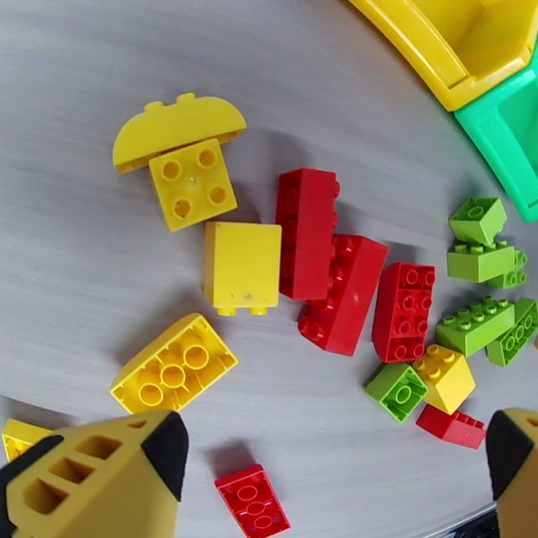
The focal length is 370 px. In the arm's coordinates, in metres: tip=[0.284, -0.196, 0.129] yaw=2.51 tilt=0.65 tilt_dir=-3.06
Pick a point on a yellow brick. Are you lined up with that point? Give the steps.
Yellow brick: at (173, 364)
Spot straight below the gripper: (226, 347)
Error right in the image ≈ -0.027 m
Error up in the image ≈ -0.006 m
Image right, in the arm's axes = (cos(yaw), sin(yaw)) = (cos(2.51), sin(2.51)) = (-0.807, 0.590)
Image up, in the arm's axes = (-sin(yaw), cos(yaw)) = (-0.590, -0.807)
Move = error right × image right + error up × image up = -0.027 × (-0.807, 0.590) + (-0.006) × (-0.590, -0.807) = (0.025, -0.011) m
New position = tip + move = (0.284, -0.196) + (0.025, -0.011) = (0.309, -0.207) m
Distance to move = √(0.025² + (-0.011)²) = 0.027 m
Lined up (within 0.02 m)? 0.027 ≥ 0.02, so no
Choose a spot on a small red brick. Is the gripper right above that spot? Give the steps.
Small red brick: at (250, 500)
Spot straight below the gripper: (226, 347)
Error right in the image ≈ 0.005 m
Error up in the image ≈ -0.105 m
Image right, in the arm's axes = (cos(yaw), sin(yaw)) = (cos(2.51), sin(2.51)) = (-0.807, 0.590)
Image up, in the arm's axes = (-sin(yaw), cos(yaw)) = (-0.590, -0.807)
Move = error right × image right + error up × image up = 0.005 × (-0.807, 0.590) + (-0.105) × (-0.590, -0.807) = (0.058, 0.088) m
New position = tip + move = (0.284, -0.196) + (0.058, 0.088) = (0.342, -0.108) m
Distance to move = √(0.058² + 0.088²) = 0.105 m
Lined up (within 0.02 m)? 0.105 ≥ 0.02, so no
